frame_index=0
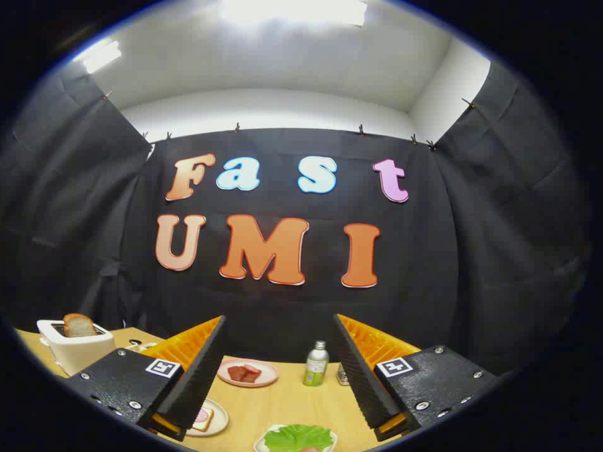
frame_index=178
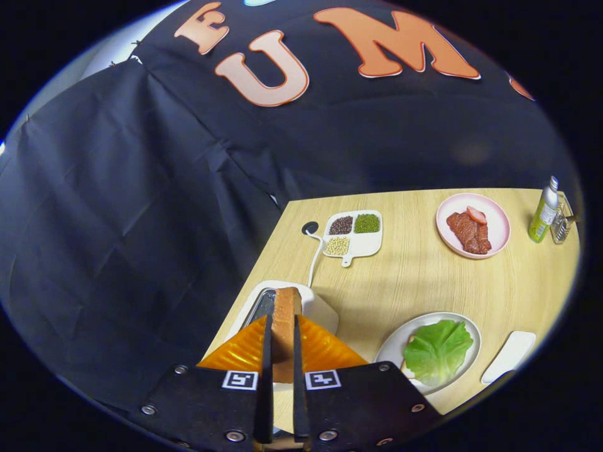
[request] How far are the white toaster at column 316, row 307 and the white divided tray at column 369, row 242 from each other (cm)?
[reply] 26.2cm
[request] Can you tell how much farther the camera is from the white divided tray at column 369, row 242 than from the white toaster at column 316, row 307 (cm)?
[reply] 20.3cm
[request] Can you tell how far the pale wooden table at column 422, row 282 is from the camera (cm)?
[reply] 35.2cm
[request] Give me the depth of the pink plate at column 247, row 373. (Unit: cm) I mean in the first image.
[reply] 45.9cm
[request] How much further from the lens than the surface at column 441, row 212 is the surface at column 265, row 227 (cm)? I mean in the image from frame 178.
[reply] 57.7cm
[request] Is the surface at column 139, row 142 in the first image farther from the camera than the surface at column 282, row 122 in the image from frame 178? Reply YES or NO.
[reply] YES
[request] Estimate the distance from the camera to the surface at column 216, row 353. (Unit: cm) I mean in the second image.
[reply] 8.0cm
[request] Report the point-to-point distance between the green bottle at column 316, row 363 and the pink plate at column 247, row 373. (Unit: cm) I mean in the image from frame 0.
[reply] 22.4cm
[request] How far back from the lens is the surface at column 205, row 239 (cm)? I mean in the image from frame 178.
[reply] 84.7cm
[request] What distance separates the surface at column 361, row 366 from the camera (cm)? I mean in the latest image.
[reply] 6.7cm
